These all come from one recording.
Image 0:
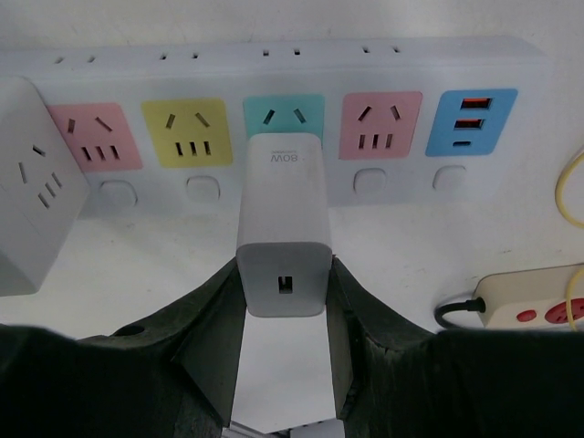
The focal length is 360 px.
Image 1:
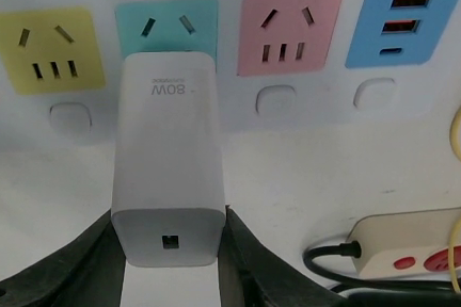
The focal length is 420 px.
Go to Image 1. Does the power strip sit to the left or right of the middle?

right

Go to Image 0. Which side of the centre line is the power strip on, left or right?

right

